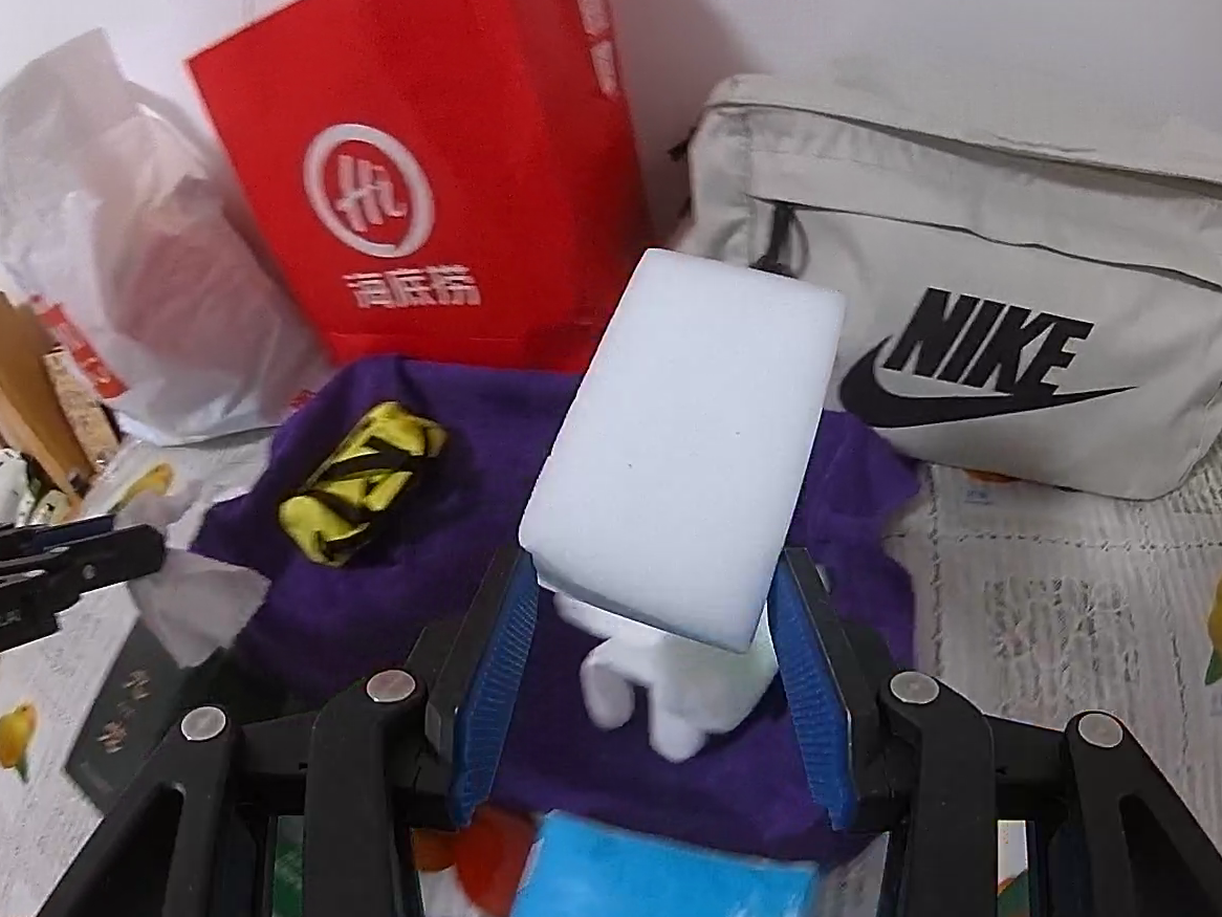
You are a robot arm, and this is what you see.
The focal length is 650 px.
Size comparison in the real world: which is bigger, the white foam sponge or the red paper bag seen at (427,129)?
red paper bag

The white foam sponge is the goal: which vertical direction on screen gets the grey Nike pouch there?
down

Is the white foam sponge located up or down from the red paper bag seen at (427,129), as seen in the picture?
down

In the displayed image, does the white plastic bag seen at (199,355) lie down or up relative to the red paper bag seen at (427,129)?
down

